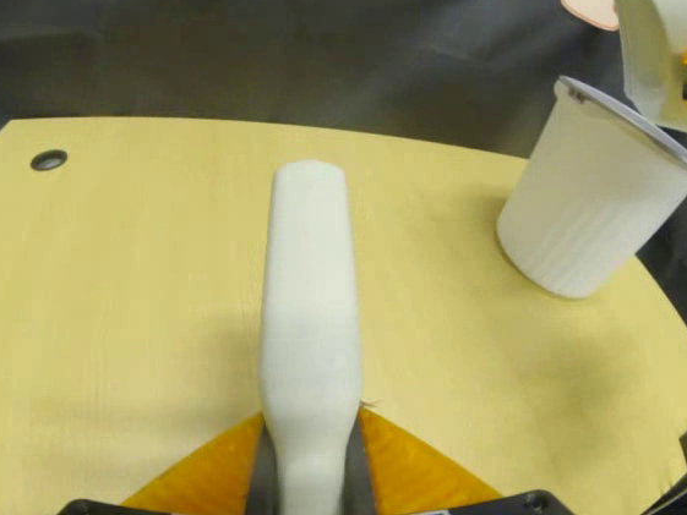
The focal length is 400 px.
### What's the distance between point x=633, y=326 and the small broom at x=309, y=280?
0.565 metres

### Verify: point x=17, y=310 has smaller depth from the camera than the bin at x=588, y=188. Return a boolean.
True

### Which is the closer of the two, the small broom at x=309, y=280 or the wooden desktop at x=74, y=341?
The small broom

